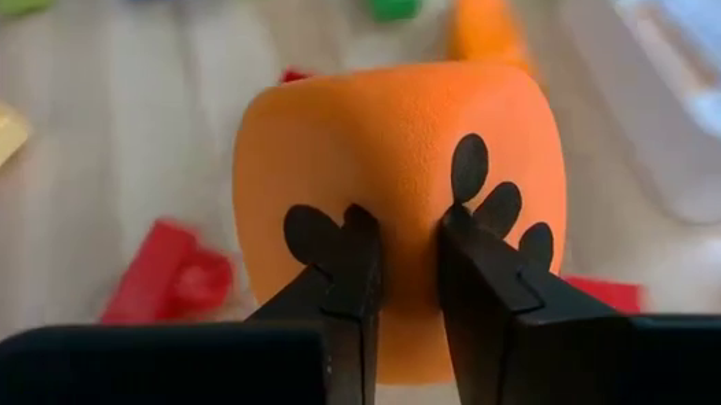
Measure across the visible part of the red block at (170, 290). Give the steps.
Actual size: about 3.6 cm
Edge pixels: (130, 266), (205, 311)
Size in pixels = sqrt((205 - 130)^2 + (311 - 266)^2) = 87 px
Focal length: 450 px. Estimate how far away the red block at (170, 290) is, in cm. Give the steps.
Distance = focal length * actual size / size in pixels = 450 * 3.6 / 87 = 18.6 cm
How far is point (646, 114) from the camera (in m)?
0.256
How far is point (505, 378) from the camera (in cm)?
6.2
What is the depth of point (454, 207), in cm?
10.2
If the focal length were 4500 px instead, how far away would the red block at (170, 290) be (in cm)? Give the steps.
Distance = focal length * actual size / size in pixels = 4500 * 3.6 / 87 = 186.2 cm
